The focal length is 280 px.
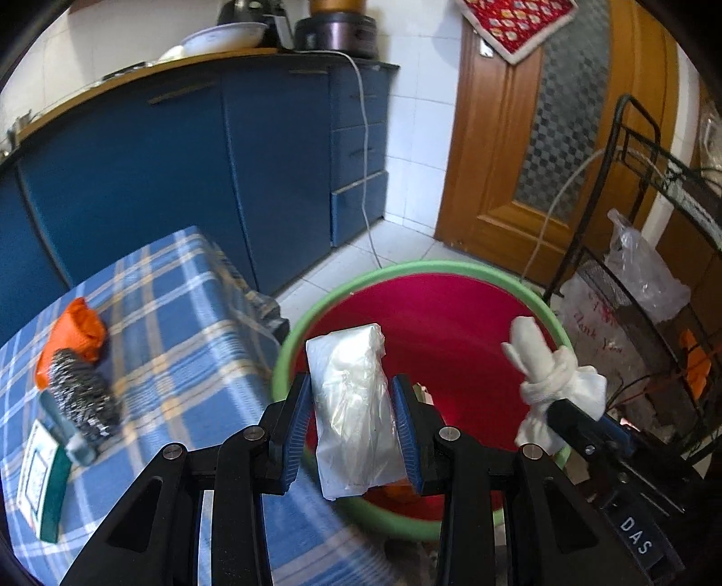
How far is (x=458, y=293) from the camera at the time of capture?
27.7 cm

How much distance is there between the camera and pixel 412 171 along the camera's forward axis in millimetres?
1123

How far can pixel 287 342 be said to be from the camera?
0.208m

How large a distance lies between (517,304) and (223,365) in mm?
257

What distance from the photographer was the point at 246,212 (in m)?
0.683

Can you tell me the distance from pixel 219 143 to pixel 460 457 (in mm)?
696

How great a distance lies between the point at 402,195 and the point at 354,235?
0.312 meters

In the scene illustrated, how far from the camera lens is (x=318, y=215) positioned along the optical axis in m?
0.957

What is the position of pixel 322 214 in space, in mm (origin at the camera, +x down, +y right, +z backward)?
(-340, -117, -970)

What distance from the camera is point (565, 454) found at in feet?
0.414

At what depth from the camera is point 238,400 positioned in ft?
0.472

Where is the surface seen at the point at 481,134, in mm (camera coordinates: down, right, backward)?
(-634, 462, -794)

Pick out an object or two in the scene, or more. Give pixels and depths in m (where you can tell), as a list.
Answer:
- red bin (434, 316): 0.302 m
- plaid table (179, 316): 0.187 m
- clear plastic bag (354, 405)

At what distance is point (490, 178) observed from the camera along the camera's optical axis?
89.0 cm

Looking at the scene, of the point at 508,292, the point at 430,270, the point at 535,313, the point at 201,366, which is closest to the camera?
the point at 201,366

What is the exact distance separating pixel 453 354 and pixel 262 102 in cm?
70.2

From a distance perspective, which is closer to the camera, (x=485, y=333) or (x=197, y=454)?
(x=197, y=454)

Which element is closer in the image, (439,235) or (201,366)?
(201,366)
